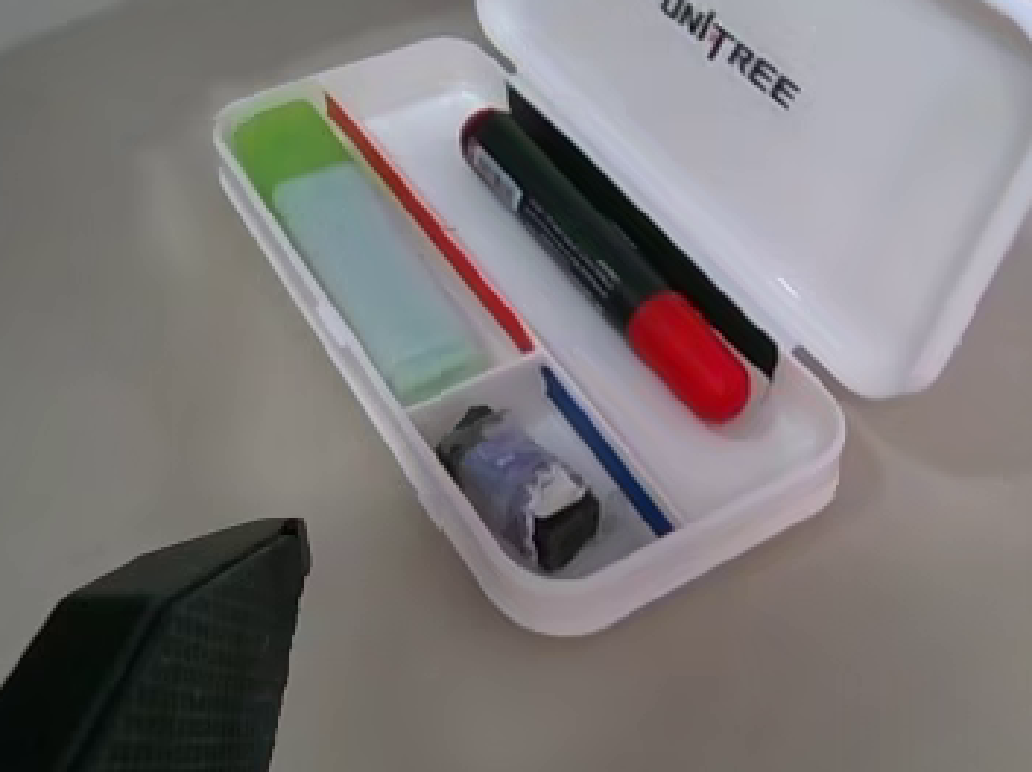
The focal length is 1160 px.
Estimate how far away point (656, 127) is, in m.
0.318
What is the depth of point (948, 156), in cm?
24.1
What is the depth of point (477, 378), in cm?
27.9
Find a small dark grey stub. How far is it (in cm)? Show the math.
Pixel: (518, 481)
Edge pixels: (482, 518), (556, 456)
Span in the image = sqrt((556 - 482)^2 + (518 - 456)^2) = 97 px
Actual span: about 2.1 cm
Distance = focal length * actual span / span in the image = 1160 * 2.1 / 97 = 25.1 cm
